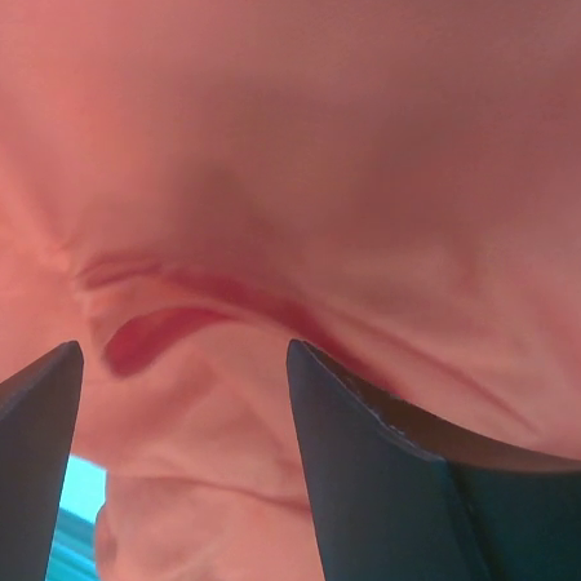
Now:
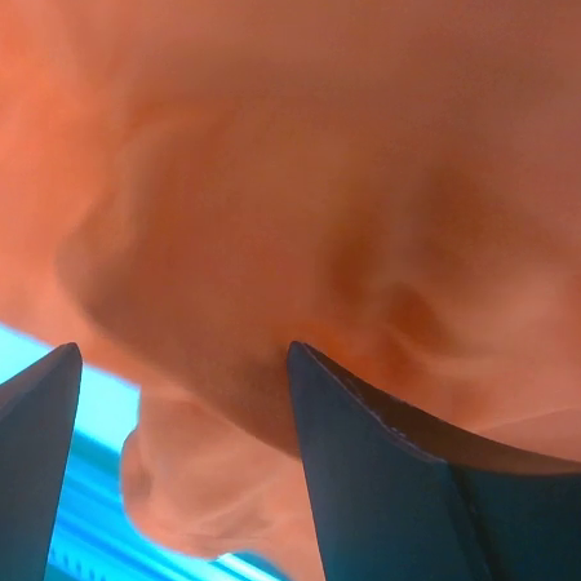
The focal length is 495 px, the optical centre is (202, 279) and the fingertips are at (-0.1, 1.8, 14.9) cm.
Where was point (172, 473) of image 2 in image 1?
[135, 538]
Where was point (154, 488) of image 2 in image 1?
[120, 552]
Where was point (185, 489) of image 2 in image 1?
[145, 552]
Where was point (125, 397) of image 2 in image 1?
[95, 477]
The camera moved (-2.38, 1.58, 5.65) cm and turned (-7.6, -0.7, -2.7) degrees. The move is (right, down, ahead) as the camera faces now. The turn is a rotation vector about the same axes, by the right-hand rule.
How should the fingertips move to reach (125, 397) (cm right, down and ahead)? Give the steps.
Same point in image 1: (95, 477)
Lens distortion: small, but the parallax is too slight for a reliable depth
Estimated depth ≈ 24.0 cm
Right of the camera = (x − centre x) × depth / focal length = (125 − 202) × 24.0 / 495 = -3.7 cm
Down from the camera = (y − centre y) × depth / focal length = (397 − 279) × 24.0 / 495 = 5.7 cm
Offset = (right, down, depth) − fingertips = (-3.7, 5.7, 24.0) − (-0.1, 1.8, 14.9) = (-3.6, 3.9, 9.1) cm
If I closed now, would that point be between the fingertips? no
